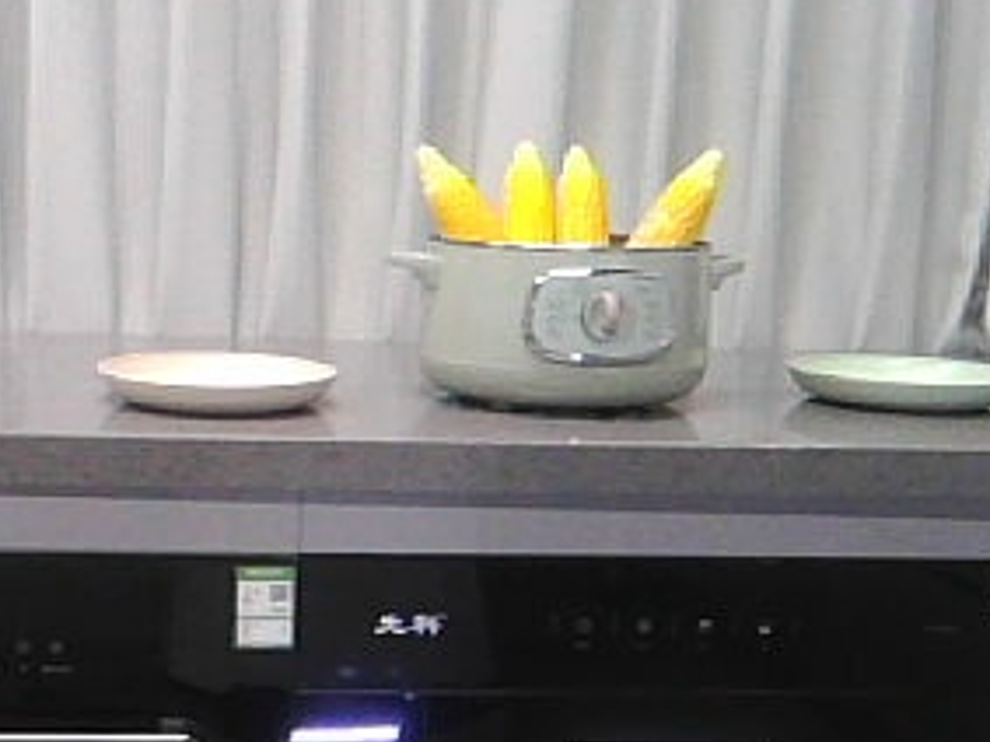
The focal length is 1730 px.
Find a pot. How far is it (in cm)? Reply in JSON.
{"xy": [526, 320], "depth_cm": 135.5}
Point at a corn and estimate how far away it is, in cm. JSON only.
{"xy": [463, 215], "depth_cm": 143.2}
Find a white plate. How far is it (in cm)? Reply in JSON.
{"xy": [239, 383], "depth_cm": 134.1}
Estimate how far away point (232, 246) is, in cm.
185.5
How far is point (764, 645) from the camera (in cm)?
133.4
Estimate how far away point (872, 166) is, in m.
1.863
